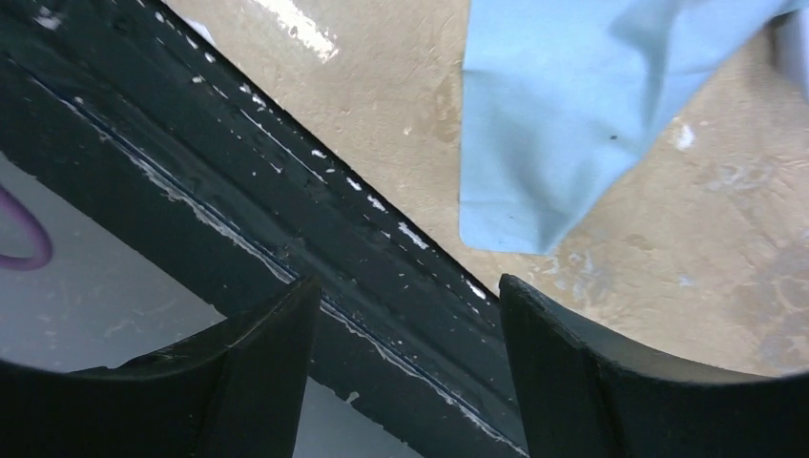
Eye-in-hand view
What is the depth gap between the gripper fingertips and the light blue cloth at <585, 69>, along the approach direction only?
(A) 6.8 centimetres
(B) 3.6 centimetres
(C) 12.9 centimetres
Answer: (A) 6.8 centimetres
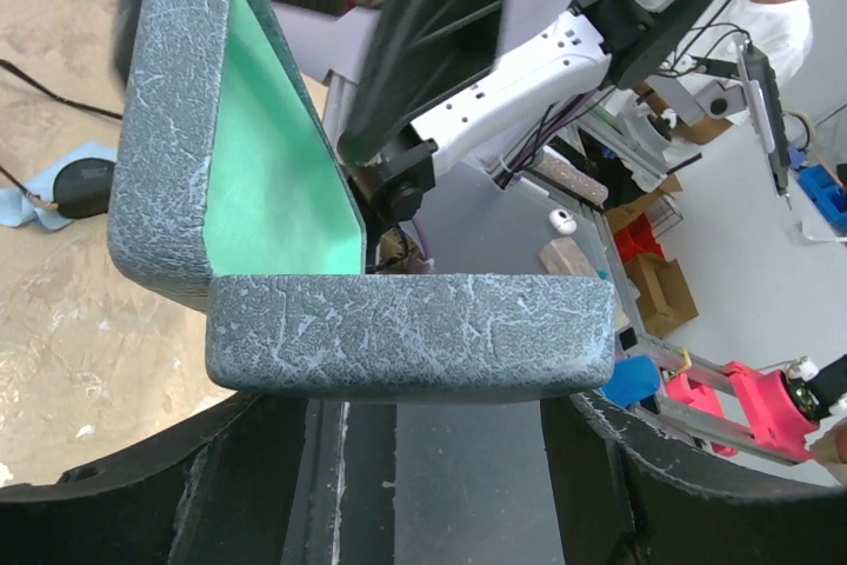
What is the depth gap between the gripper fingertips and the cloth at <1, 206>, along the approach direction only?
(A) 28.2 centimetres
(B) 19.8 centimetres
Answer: (B) 19.8 centimetres
